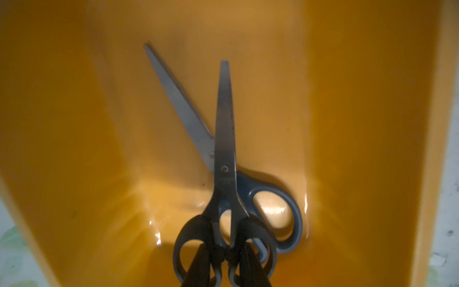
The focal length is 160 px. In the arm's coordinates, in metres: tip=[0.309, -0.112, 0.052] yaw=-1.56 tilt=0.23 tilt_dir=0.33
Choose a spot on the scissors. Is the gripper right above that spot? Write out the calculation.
Scissors: pixel (251, 186)
Where the gripper would land: (225, 242)
Gap right in the picture ≈ 0.017 m
Gap up in the picture ≈ 0.018 m
Picture right, in the arm's axes = (cos(yaw), sin(yaw)) = (cos(-1.56), sin(-1.56)) = (0.011, -1.000)
Picture up, in the arm's axes = (-sin(yaw), cos(yaw)) = (1.000, 0.011)
Move = gap right × picture right + gap up × picture up = 0.017 × (0.011, -1.000) + 0.018 × (1.000, 0.011) = (0.018, -0.017) m
Target = tip + move = (0.309, -0.112) + (0.018, -0.017) = (0.327, -0.129) m
Length of the move = √(0.018² + (-0.017)²) = 0.025 m
Lined up (within 0.02 m)? 0.025 ≥ 0.02, so no
